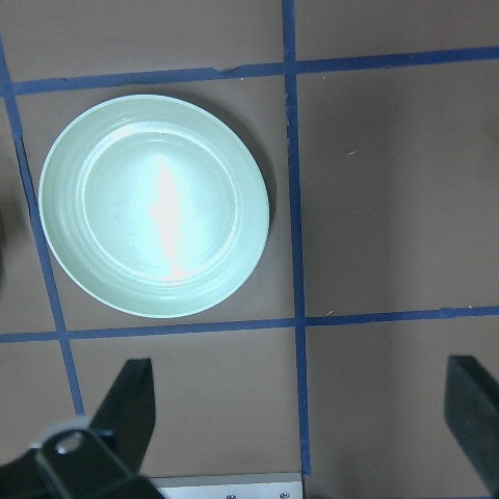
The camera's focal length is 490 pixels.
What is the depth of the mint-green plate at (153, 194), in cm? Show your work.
Real size ≈ 19.6 cm
Opposite edges: (70, 123), (236, 288)
Apparent size = √((236 - 70)² + (288 - 123)²) = 234 px
Distance from the camera = focal length · real size / apparent size = 490 · 19.6 / 234 = 41.0 cm
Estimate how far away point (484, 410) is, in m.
0.117
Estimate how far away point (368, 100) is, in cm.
40.8
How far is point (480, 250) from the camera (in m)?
0.454
